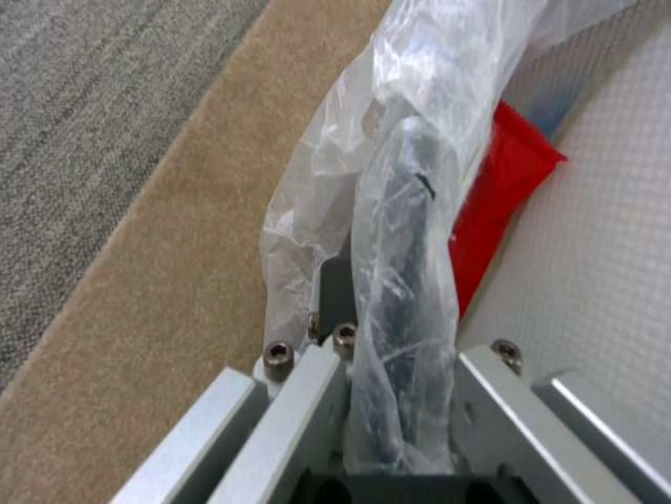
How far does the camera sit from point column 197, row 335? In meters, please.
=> 0.316 m
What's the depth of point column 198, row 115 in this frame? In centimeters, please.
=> 38.6 cm
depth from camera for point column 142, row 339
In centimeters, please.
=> 30.2 cm
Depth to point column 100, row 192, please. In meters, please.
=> 0.336 m
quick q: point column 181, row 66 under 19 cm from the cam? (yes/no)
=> no
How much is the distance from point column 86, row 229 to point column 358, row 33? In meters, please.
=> 0.401 m
